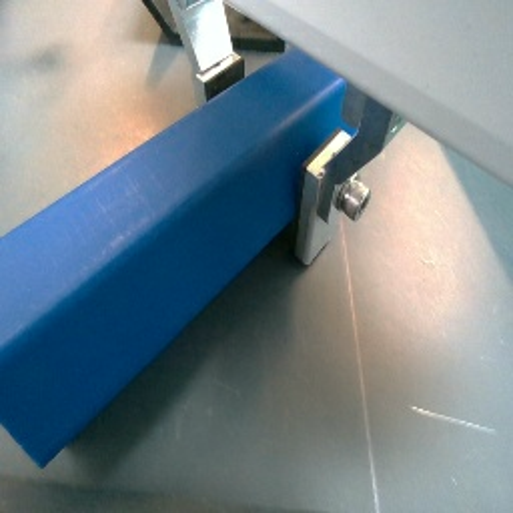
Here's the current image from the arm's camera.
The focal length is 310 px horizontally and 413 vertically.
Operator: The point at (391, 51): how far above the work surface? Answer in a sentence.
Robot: Its height is 0.082 m.
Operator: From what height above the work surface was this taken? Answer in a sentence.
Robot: It's 0.112 m up.
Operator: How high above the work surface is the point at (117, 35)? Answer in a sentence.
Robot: Its height is 0.000 m.
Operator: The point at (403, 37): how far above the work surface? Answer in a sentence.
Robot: Its height is 0.084 m.
